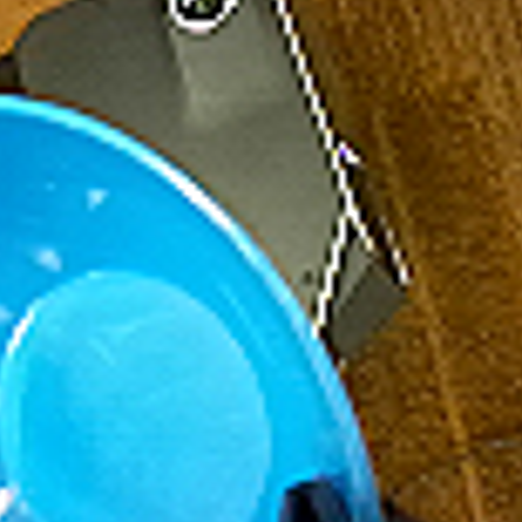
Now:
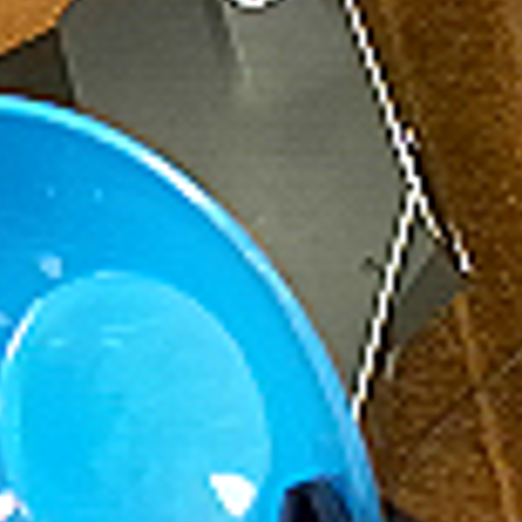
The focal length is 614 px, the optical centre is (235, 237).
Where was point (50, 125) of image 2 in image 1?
on the gripper
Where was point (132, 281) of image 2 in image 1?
moved
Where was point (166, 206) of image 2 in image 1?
moved
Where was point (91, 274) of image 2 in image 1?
moved
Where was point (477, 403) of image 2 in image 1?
out of view
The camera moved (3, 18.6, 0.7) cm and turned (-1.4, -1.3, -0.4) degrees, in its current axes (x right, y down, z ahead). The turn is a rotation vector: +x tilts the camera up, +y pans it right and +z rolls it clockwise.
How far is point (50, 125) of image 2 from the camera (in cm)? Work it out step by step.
Match in image 1: it moves with the camera, so can't triangulate
Depth ≈ 14.4 cm
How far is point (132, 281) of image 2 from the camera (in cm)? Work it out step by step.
Match in image 1: it moved, so can't triangulate
Depth ≈ 18.3 cm
